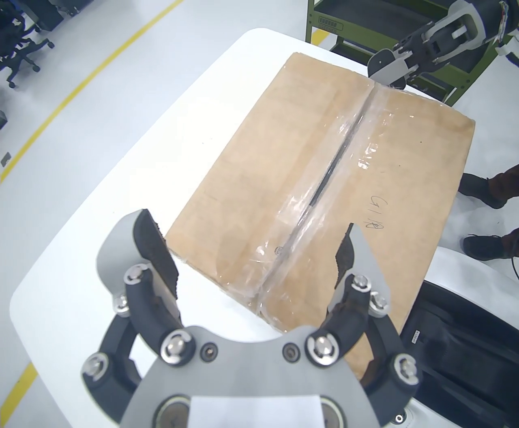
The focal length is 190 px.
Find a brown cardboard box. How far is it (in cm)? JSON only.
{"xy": [393, 183], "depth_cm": 19.4}
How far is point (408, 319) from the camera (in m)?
0.60
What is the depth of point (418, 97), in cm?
21.2
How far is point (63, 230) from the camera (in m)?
0.44
